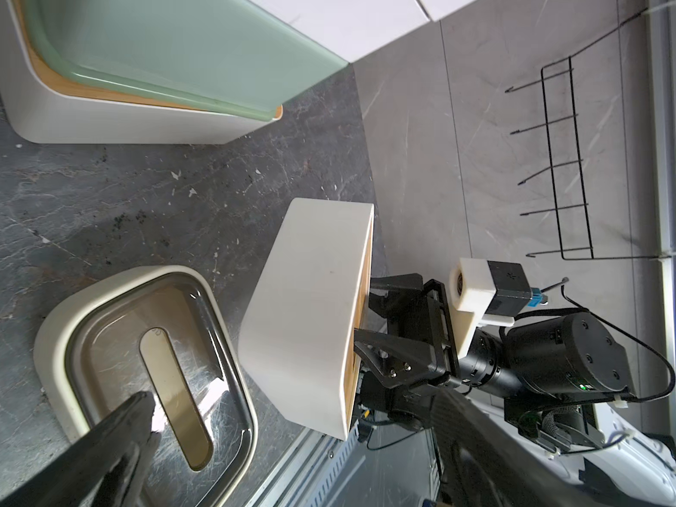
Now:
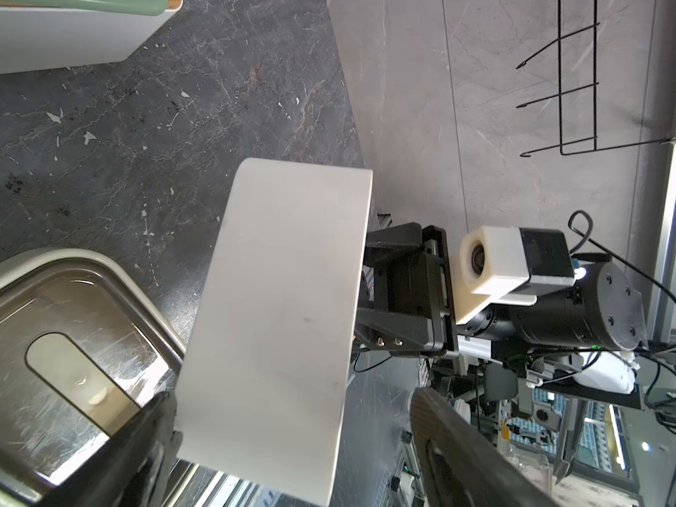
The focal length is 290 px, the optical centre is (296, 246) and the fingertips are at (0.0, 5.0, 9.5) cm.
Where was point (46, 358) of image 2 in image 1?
[150, 347]
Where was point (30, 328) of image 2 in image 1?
[148, 320]
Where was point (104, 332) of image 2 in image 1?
[190, 337]
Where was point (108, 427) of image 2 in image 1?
[174, 423]
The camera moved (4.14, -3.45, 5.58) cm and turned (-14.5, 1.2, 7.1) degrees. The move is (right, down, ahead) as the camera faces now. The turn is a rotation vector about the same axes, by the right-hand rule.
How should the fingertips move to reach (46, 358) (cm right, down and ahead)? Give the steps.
In image 1: (150, 347)
Lens distortion: small
Without the rotation = (150, 347) rotated by (14.5, -1.2, -7.1) degrees = (160, 287)
Parallax in x = 160 - 46 = 114 px
Pixels from centre = 160 - 296 = -136 px
Depth = (focal length * move right - pixels from centre * move ahead) / parallax = (290 * 4.14 - (-136) * 5.58) / 114 = (1200.6 - (-758.88)) / 114 = 1959.48 / 114 = 17.2 cm
Right of the camera ~ -14.9 cm
Down from the camera ~ 6.3 cm
Offset = (right, down, depth) - fingertips = (-14.9, 6.3, 17.2) - (0.0, 5.0, 9.5) = (-14.9, 1.3, 7.7) cm
If I closed now, would that point be between the fingertips? no
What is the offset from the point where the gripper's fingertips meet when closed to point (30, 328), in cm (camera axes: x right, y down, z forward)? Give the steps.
In image 1: (148, 320)
Lens distortion: small
Without the rotation = (148, 320) rotated by (14.5, -1.2, -7.1) degrees = (152, 263)
Parallax in x = 152 - 30 = 122 px
Pixels from centre = 152 - 296 = -144 px
Depth = (focal length * move right - pixels from centre * move ahead) / parallax = (290 * 4.14 - (-144) * 5.58) / 122 = (1200.6 - (-803.52)) / 122 = 2004.12 / 122 = 16.4 cm
Right of the camera ~ -15.1 cm
Down from the camera ~ 4.4 cm
Offset = (right, down, depth) - fingertips = (-15.1, 4.4, 16.4) - (0.0, 5.0, 9.5) = (-15.1, -0.6, 6.9) cm
If I closed now, would that point be between the fingertips? no
